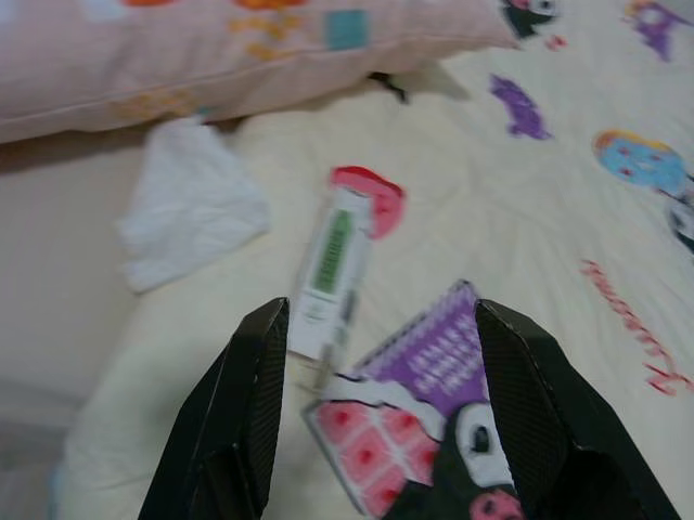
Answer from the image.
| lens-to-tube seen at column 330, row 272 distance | 30 cm |
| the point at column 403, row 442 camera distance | 29 cm |
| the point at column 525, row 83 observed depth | 57 cm |
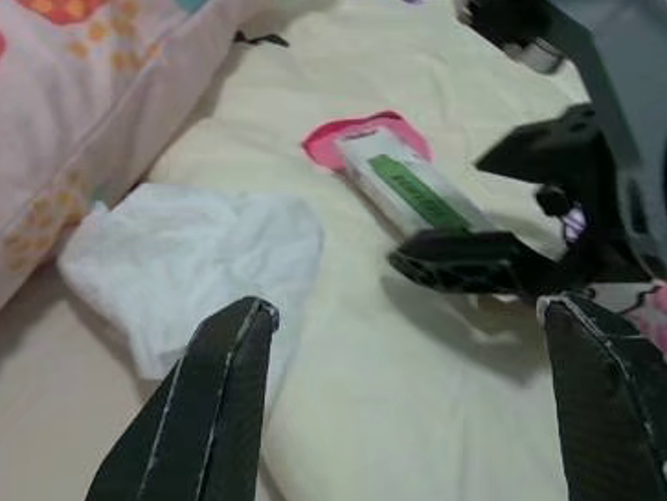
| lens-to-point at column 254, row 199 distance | 34 cm |
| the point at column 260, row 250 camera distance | 32 cm |
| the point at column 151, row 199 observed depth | 35 cm |
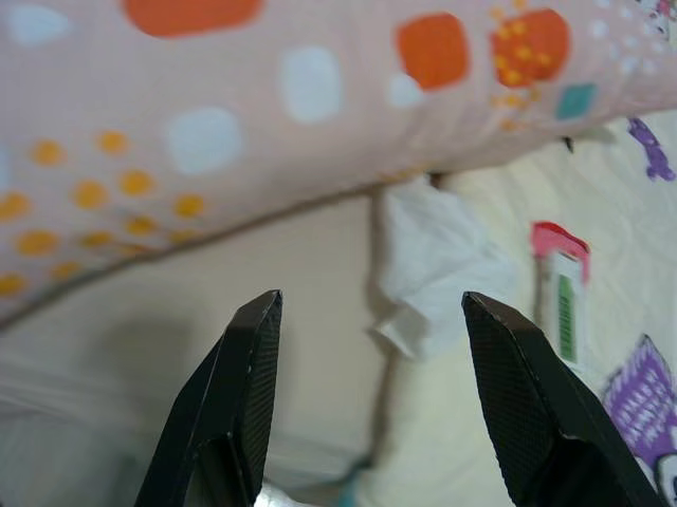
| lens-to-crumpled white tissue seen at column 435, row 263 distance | 31 cm |
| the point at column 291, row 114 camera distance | 23 cm |
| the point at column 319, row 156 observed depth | 25 cm |
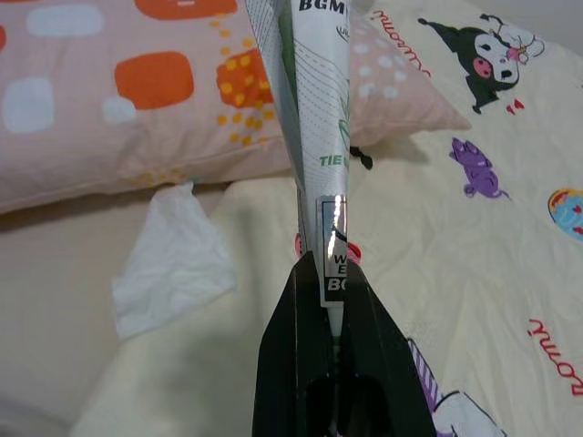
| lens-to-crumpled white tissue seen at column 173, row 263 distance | 29 cm |
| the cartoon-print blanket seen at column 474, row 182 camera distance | 49 cm |
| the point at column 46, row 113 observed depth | 27 cm |
